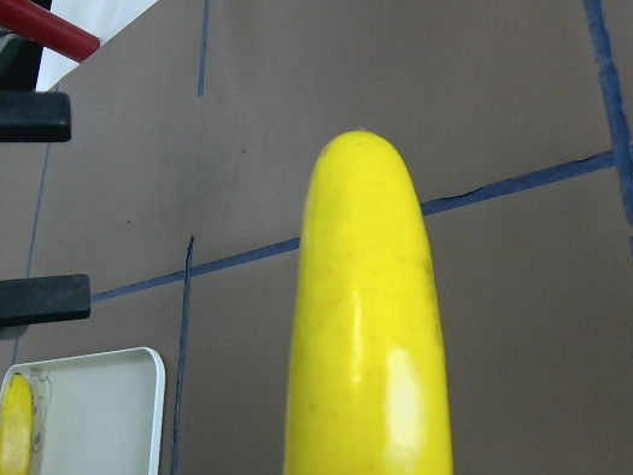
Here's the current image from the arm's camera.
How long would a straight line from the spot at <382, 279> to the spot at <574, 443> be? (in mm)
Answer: Close to 224 millimetres.
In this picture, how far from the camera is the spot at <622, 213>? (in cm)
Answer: Roughly 31.0 centimetres.
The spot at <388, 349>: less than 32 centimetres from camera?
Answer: yes
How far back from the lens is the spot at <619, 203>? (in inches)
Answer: Roughly 12.3 inches.
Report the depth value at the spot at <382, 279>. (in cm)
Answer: It's roughly 13.8 centimetres from the lens.
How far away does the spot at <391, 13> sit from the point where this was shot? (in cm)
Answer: Around 46.3 centimetres.
